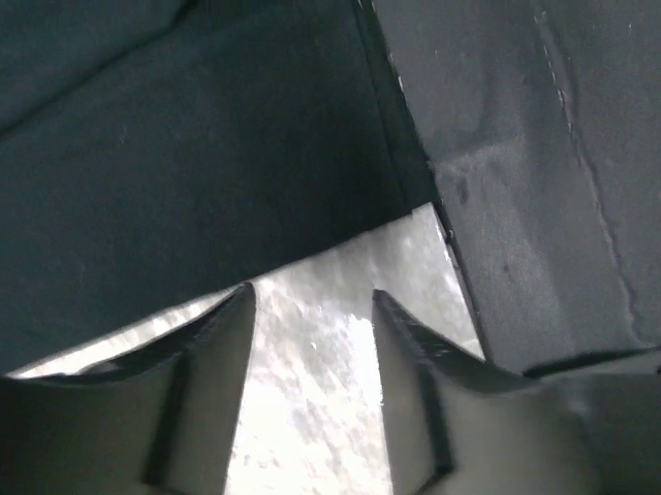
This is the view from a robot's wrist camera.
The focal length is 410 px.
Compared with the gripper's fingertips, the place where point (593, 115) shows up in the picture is higher.
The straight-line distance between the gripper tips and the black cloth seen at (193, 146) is 4.5 inches.
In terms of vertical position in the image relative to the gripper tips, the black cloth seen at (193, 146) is further up.
